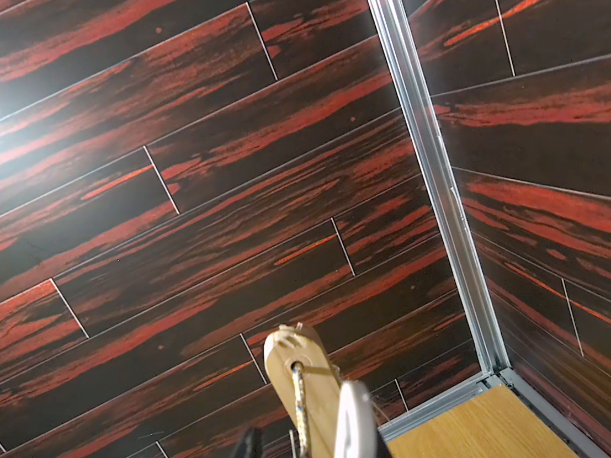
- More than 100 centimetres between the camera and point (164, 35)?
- no
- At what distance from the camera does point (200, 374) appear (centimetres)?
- 68.6 centimetres
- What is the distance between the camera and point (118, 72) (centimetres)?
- 56.2 centimetres
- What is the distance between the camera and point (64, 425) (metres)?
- 0.667 metres
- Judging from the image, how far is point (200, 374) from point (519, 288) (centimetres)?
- 56.2 centimetres
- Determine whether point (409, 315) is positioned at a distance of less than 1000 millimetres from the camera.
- yes
